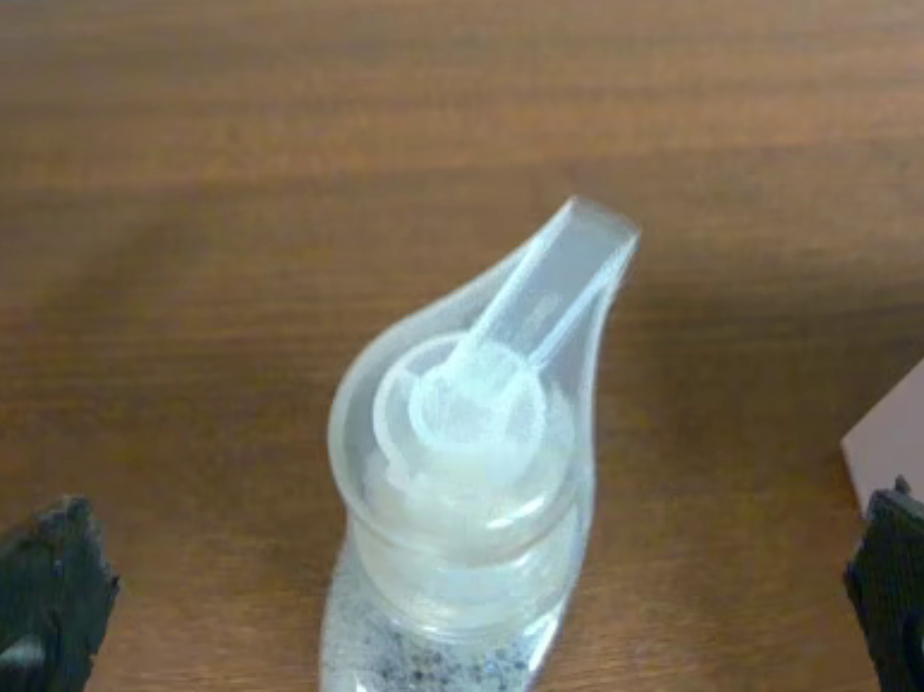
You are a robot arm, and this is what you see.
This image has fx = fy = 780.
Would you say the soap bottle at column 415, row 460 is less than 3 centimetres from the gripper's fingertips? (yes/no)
Yes.
